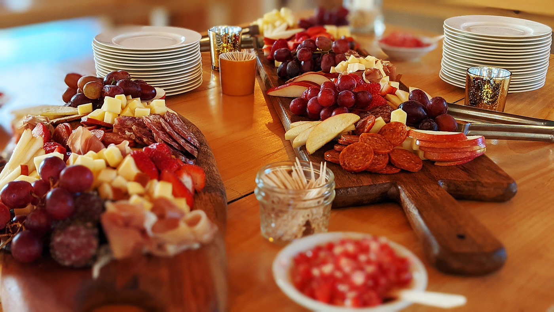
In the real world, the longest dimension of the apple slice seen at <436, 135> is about 6.8 centimeters.
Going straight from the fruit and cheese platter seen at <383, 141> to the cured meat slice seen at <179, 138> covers 23.9 centimeters.
